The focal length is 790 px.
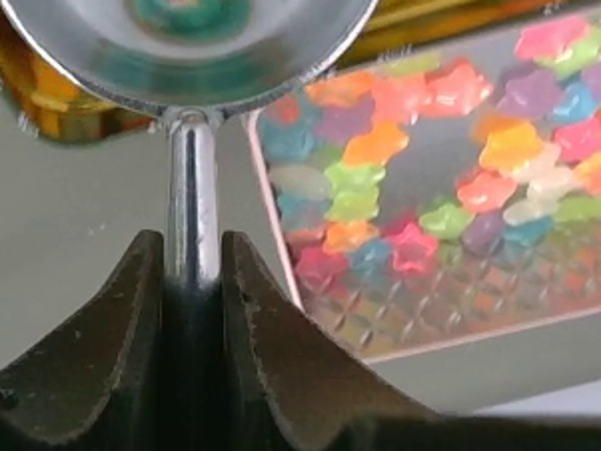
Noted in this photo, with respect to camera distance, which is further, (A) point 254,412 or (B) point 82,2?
(B) point 82,2

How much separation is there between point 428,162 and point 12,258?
0.515 feet

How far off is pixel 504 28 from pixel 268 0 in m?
0.07

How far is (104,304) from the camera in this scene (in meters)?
0.10

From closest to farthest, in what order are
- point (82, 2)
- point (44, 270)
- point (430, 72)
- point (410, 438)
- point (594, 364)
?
point (410, 438)
point (82, 2)
point (430, 72)
point (44, 270)
point (594, 364)

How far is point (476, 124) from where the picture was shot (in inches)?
10.47

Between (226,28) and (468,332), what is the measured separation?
0.747 feet

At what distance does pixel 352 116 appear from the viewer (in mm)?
241

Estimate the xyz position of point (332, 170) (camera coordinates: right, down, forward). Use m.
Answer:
(0.010, -0.019, 0.264)

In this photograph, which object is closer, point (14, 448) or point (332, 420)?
point (14, 448)

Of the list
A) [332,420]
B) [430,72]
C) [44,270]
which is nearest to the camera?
[332,420]

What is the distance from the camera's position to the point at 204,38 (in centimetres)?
11.2

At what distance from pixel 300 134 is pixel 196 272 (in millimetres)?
137

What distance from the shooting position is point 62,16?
0.352 ft

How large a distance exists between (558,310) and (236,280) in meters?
0.23

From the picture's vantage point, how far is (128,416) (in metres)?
0.07

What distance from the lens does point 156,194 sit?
0.27m

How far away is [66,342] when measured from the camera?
9.1 centimetres

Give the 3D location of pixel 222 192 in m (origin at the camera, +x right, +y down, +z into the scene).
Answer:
(-0.028, -0.012, 0.278)

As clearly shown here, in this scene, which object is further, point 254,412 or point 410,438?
point 254,412

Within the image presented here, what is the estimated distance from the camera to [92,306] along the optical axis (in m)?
0.10

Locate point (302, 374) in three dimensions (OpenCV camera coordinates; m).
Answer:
(0.000, 0.015, 0.084)

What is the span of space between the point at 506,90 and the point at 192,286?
6.76 inches
